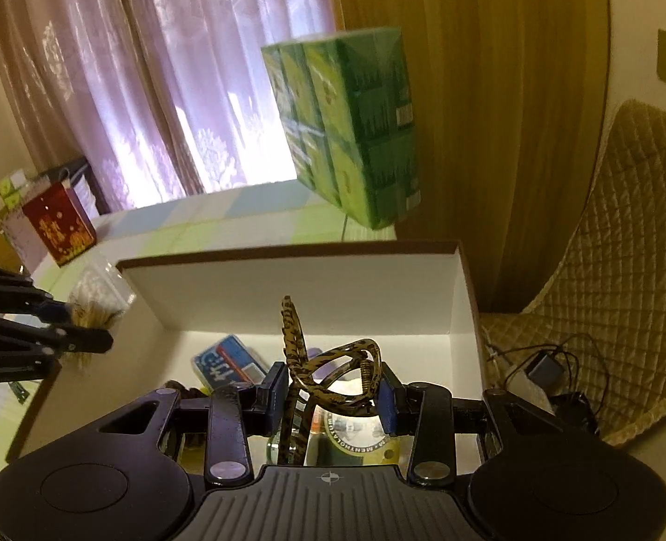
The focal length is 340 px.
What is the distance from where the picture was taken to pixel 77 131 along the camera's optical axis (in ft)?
4.298

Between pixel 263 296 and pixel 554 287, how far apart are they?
2.107 ft

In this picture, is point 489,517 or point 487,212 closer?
point 489,517

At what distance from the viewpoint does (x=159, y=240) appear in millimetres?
563

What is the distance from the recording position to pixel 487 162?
0.592m

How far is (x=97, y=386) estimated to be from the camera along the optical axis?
27.2 cm

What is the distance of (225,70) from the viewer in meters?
1.213

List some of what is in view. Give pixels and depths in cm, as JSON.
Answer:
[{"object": "red box", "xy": [58, 225], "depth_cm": 53.1}, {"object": "swab bag", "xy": [98, 290], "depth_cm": 19.8}]

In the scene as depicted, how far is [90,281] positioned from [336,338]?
23.4 cm

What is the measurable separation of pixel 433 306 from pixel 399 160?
211 mm

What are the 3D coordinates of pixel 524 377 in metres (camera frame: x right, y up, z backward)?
(0.334, -0.182, -0.522)

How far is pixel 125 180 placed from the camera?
58.79 inches

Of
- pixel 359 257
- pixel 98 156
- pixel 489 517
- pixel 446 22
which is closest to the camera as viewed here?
pixel 489 517

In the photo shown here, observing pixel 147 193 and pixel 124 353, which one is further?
pixel 147 193

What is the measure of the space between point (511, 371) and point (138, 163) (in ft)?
5.518

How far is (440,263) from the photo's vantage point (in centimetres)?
27.0

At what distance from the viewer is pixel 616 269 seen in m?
0.446

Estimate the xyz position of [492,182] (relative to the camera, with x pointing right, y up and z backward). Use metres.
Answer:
(0.311, 0.176, -0.619)
